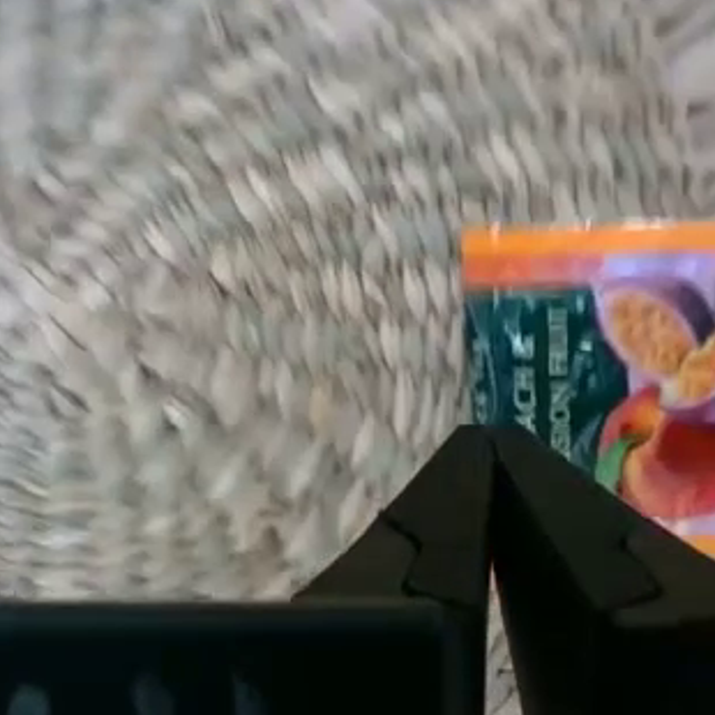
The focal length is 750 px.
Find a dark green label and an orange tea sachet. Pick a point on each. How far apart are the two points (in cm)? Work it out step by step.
Dark green label: at (550, 379), depth ≈ 13.5 cm
Orange tea sachet: at (667, 337), depth ≈ 13.4 cm
Offset across the image ≈ 2.2 cm
Depth offset = 13.5 − 13.4 = 0.1 cm
Total distance = √(offset across the image² + depth offset²) = √(2.2² + 0.1²) = 2.2 cm
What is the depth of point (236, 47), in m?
0.14
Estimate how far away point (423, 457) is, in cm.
14.4
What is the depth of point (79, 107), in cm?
14.4
